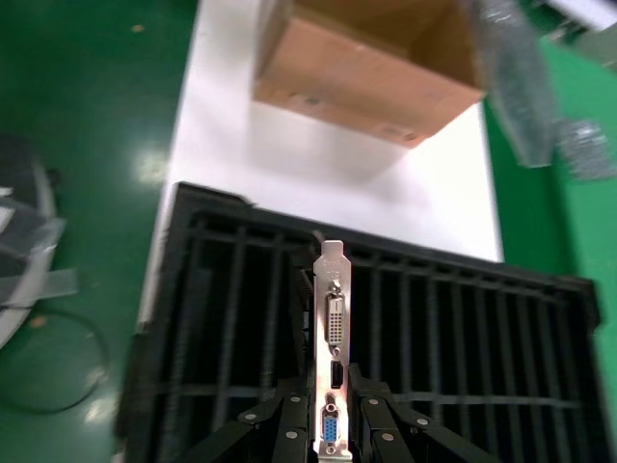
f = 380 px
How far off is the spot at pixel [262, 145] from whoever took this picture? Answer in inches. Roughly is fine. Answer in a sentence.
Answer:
The range from the camera to the spot at pixel [262, 145] is 22 in.
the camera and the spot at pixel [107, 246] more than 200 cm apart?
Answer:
no
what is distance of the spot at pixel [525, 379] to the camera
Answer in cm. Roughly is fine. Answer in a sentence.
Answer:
From the lens, the spot at pixel [525, 379] is about 48 cm away.
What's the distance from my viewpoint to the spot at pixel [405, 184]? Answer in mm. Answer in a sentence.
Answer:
The camera is separated from the spot at pixel [405, 184] by 656 mm.
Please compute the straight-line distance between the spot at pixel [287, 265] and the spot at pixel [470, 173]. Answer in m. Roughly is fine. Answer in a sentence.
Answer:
The direct distance between the spot at pixel [287, 265] and the spot at pixel [470, 173] works out to 0.51 m.
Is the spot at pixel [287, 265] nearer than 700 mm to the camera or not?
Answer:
yes
